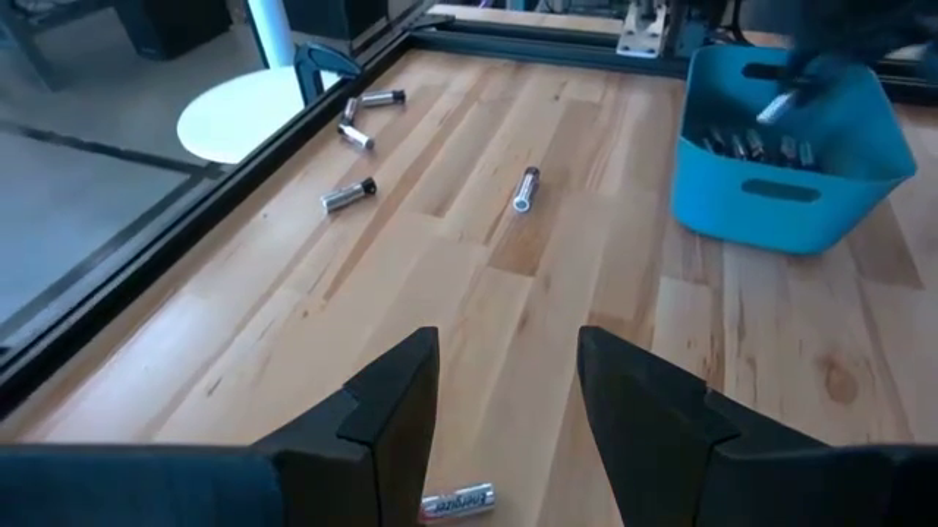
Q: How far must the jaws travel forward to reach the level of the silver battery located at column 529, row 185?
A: The gripper's remaining advance to be level with the silver battery located at column 529, row 185 is 32.1 centimetres.
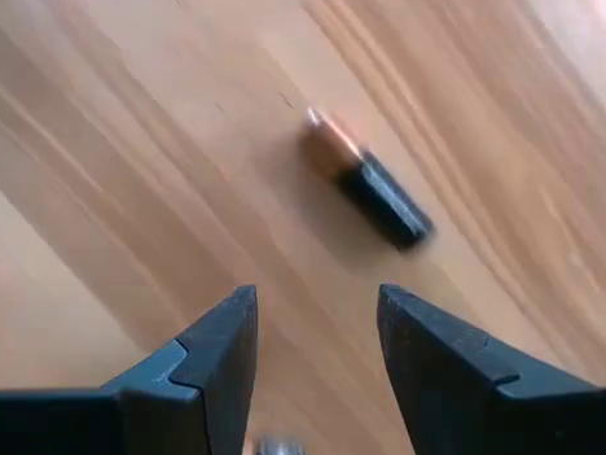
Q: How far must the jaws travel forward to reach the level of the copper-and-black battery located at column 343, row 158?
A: The gripper's remaining advance to be level with the copper-and-black battery located at column 343, row 158 is 2.9 centimetres.
